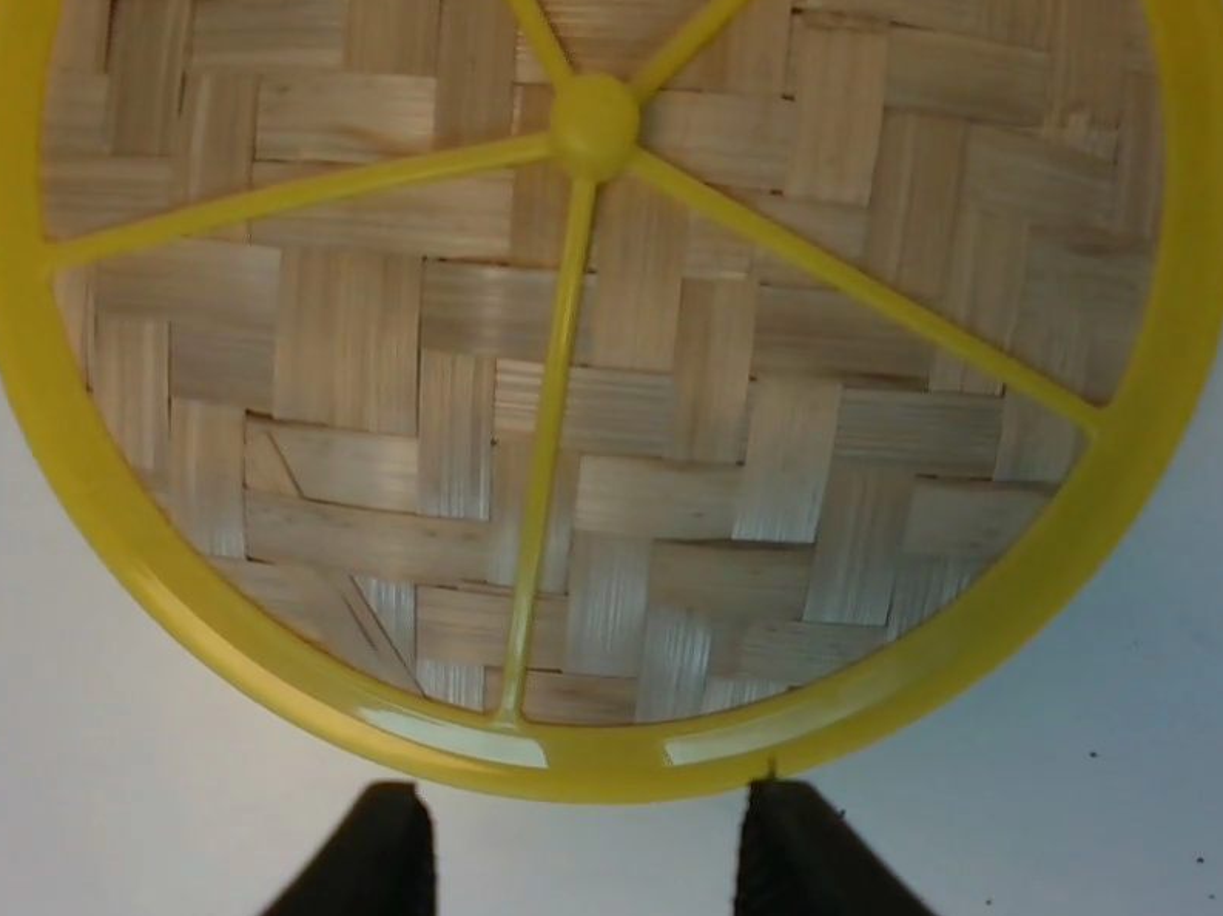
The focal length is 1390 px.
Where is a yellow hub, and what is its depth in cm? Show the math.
Position in the image: (594, 111)
Opposite edges: (587, 179), (601, 75)
Span in the image = sqrt((601 - 587)^2 + (179 - 75)^2) = 105 px
True span: about 1.6 cm
Distance = focal length * true span / span in the image = 1390 * 1.6 / 105 = 21.2 cm
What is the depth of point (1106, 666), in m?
0.260
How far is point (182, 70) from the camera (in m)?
0.236
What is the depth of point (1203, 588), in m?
0.259
